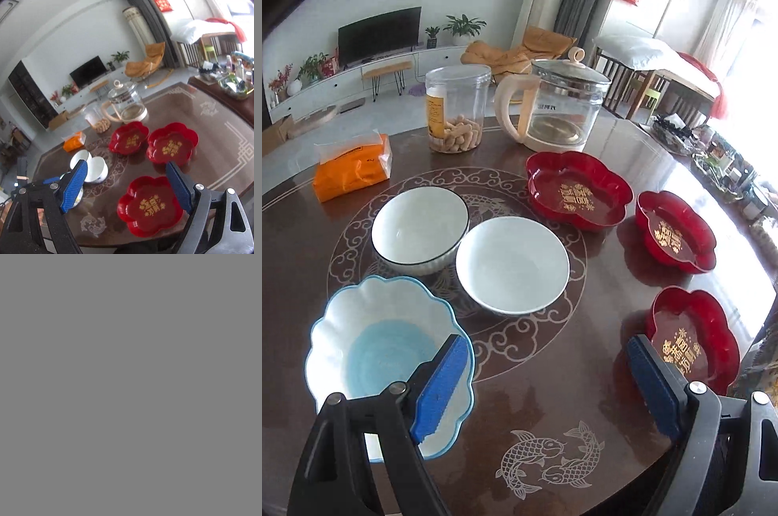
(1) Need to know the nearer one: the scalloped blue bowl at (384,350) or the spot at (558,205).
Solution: The scalloped blue bowl at (384,350)
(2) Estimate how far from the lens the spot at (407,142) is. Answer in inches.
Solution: 17.1 inches
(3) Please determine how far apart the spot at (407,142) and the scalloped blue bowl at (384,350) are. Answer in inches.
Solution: 16.2 inches
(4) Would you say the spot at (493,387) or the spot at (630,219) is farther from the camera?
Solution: The spot at (630,219)
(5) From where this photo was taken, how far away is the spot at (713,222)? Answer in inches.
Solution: 17.6 inches
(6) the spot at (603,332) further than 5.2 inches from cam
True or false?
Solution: True
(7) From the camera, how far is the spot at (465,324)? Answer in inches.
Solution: 10.1 inches
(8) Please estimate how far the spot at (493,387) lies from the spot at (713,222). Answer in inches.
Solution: 23.0 inches
